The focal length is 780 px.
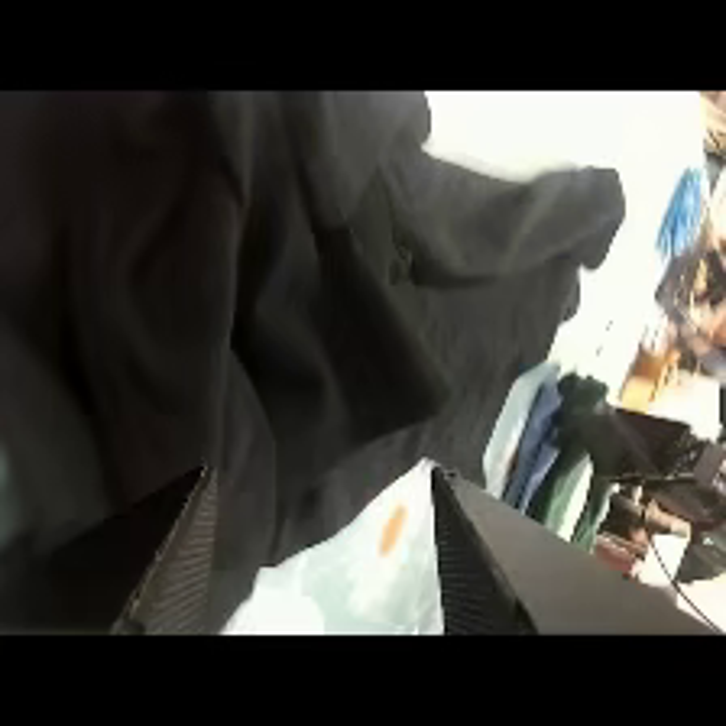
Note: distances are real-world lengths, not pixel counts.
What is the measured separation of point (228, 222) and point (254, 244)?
0.103 ft

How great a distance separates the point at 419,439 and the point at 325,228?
23.3cm

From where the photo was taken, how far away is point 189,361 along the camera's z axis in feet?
0.785

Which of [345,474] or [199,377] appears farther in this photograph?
[345,474]

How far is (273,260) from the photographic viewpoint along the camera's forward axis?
0.873ft

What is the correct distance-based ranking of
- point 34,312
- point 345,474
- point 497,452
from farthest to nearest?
point 497,452 → point 345,474 → point 34,312

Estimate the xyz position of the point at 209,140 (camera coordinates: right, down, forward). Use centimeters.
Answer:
(-3.7, -6.8, 22.4)

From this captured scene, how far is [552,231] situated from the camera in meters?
0.573

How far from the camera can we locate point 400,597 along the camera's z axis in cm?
58.2

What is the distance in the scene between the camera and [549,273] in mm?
619

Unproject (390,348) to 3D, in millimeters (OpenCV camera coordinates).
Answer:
(20, -10, 297)

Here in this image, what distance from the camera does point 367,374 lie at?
30.0 centimetres

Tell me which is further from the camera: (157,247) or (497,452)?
(497,452)

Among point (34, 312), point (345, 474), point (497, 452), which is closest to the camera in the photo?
point (34, 312)

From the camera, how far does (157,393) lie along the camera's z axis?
0.239m

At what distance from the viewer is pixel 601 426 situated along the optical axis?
0.785m

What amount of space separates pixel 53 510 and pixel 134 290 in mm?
72

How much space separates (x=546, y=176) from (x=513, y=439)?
28.0 cm

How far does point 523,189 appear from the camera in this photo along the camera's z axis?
51.7 centimetres

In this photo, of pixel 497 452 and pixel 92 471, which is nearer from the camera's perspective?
pixel 92 471

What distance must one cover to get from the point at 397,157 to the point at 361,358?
10.0 cm

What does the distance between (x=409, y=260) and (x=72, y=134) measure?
0.676 feet

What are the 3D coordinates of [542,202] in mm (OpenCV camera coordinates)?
(144, -122, 548)
